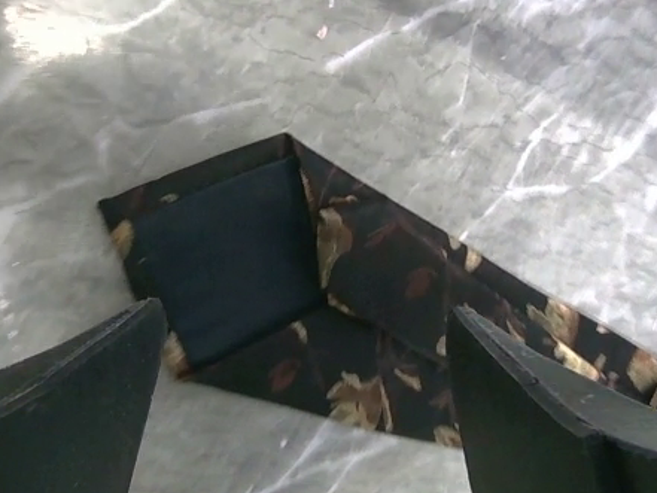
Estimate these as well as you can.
Determine whether the spot at pixel column 517, row 11 is located at a distance greater than 30cm from the camera. Return a boolean.
=> false
Has the spot at pixel column 178, row 221 got more than 8cm of space between it and the camera? Return a boolean.
=> true
The spot at pixel column 33, row 155 is how far from the camera?
=> 15.3cm
Is the spot at pixel column 167, row 87 nearer to the camera than the spot at pixel column 589, row 317, or the other way round?
=> the spot at pixel column 167, row 87
Tell me: the spot at pixel column 499, row 489 or the spot at pixel column 522, row 15, which is nearer the camera?
=> the spot at pixel column 499, row 489
